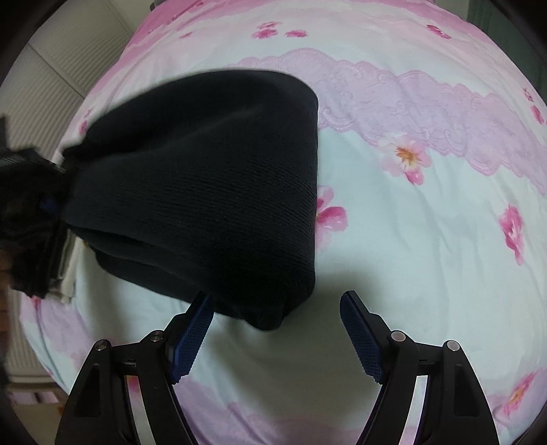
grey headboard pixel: Not in frame
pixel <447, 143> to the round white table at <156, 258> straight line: Round white table not found
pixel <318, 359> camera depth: 6 inches
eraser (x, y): Not in frame
